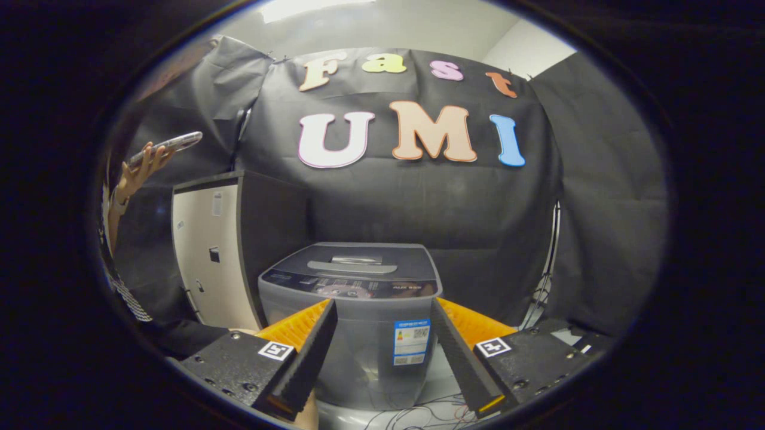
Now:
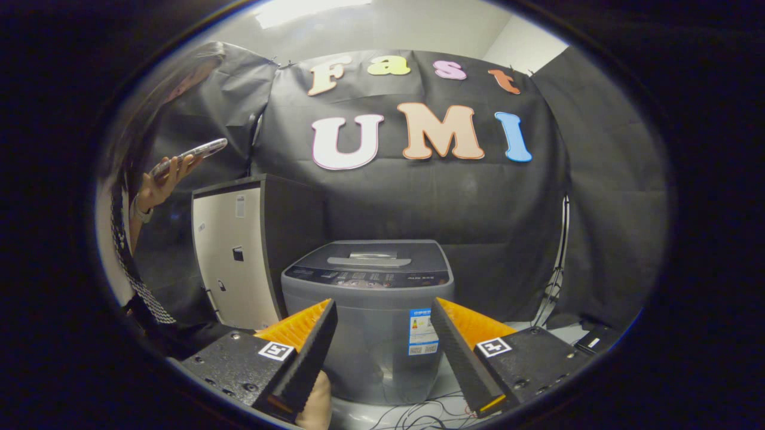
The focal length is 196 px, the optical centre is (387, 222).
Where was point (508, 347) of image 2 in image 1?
on the gripper
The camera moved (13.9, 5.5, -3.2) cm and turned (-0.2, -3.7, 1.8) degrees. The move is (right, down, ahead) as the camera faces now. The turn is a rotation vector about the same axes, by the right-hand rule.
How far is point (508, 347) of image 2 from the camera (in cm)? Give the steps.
Match in image 1: it moves with the camera, so can't triangulate
Depth by eye ~ 5.9 cm
